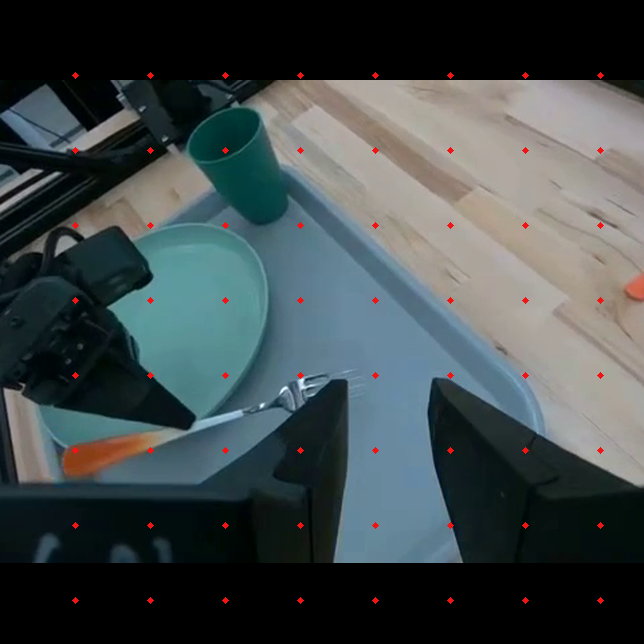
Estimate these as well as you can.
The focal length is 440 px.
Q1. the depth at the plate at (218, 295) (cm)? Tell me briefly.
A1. 46.0 cm from the camera.

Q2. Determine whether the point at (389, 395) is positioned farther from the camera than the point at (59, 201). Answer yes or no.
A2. no

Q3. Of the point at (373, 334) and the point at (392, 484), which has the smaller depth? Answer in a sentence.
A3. Pretty sure it's the point at (392, 484).

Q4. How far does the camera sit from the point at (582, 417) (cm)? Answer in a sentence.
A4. It's about 30.1 cm away.

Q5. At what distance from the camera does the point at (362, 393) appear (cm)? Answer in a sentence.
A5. The camera is 36.1 cm from the point at (362, 393).

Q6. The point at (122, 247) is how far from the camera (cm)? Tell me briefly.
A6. 30.4 cm or so.

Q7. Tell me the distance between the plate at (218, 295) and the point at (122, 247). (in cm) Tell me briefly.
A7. 16.0 cm

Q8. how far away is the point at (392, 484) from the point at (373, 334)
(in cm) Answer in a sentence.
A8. I'd say 12.9 cm.

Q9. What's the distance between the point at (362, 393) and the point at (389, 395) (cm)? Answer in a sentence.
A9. I get 2.3 cm.

